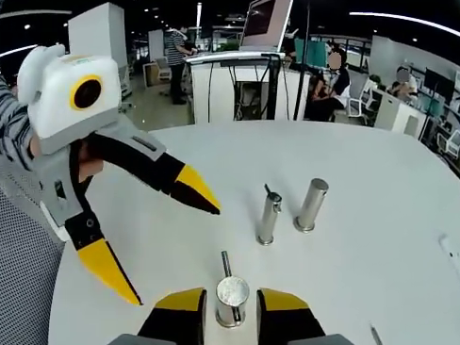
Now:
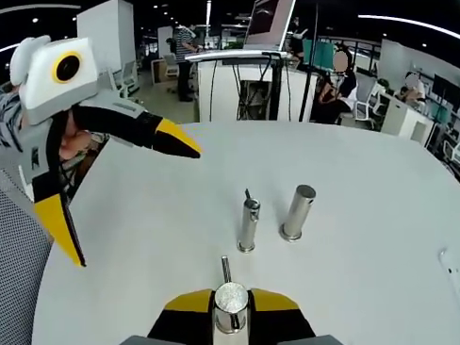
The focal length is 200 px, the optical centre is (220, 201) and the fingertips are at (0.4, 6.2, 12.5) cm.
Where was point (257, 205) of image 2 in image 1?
[279, 197]
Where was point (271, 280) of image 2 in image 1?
[286, 273]
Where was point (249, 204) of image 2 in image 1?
[272, 197]
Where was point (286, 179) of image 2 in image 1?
[293, 175]
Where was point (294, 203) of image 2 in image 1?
[308, 196]
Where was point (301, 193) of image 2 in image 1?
[315, 186]
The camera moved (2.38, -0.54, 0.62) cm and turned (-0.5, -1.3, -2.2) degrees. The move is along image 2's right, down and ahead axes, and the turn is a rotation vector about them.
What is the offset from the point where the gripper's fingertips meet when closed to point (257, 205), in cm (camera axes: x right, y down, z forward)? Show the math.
Match in image 1: (279, 197)
Lens distortion: small
Without the rotation = (279, 197) rotated by (0.5, 1.3, 2.2) degrees = (284, 198)
Parallax in x = 284 − 257 = 27 px
Pixels from centre = 284 − 220 = 64 px
Depth = (focal length × move right − pixels from centre × move ahead) ÷ parallax = (200 × 2.38 − 64 × 0.62) ÷ 27 = (476 − 39.68) ÷ 27 = 436.32 ÷ 27 = 16.2 cm
Right of the camera = (x − centre x) × depth ÷ focal length = (257 − 220) × 16.2 ÷ 200 = 3.0 cm
Down from the camera = (y − centre y) × depth ÷ focal length = (205 − 201) × 16.2 ÷ 200 = 0.3 cm
Offset = (right, down, depth) − fingertips = (3.0, 0.3, 16.2) − (0.4, 6.2, 12.5) = (2.6, -5.9, 3.7) cm
Between the fingers? no
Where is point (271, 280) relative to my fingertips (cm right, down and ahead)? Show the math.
Match in image 1: (286, 273)
Lens distortion: too large to triangulate
Depth by eye ≈ 17.4 cm
Right of the camera ≈ 4.9 cm
Down from the camera ≈ 7.4 cm
Offset = (right, down, depth) − fingertips = (4.9, 7.4, 17.4) − (0.4, 6.2, 12.5) = (4.5, 1.2, 4.9) cm
Between the fingers? no
